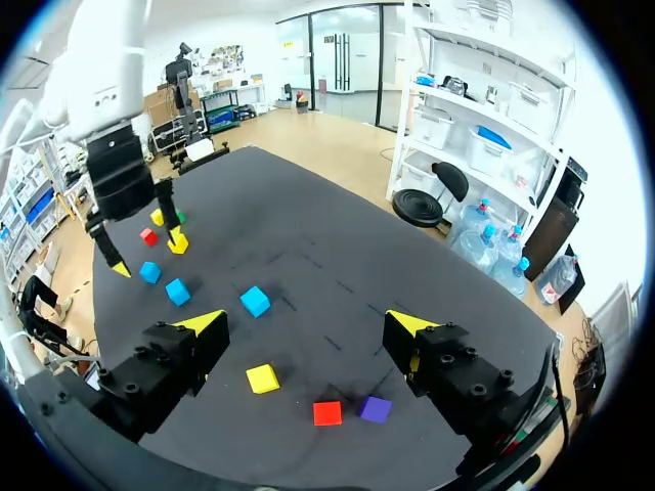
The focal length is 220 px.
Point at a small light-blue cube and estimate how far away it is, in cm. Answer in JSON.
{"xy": [256, 301], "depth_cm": 29.3}
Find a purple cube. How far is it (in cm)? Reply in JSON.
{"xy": [376, 408], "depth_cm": 18.3}
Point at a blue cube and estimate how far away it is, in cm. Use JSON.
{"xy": [178, 294], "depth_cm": 29.8}
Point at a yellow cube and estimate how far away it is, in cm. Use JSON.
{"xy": [262, 378], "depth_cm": 21.4}
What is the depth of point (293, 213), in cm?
47.0
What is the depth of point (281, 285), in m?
0.344
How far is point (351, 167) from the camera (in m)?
2.122
